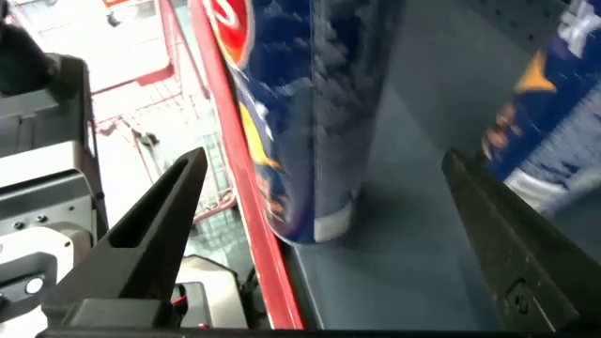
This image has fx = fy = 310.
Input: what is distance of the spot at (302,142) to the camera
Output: 4.8 inches
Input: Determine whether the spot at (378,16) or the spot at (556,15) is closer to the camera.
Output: the spot at (378,16)
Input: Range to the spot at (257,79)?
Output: 4.0 inches
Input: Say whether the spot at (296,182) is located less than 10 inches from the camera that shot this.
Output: yes
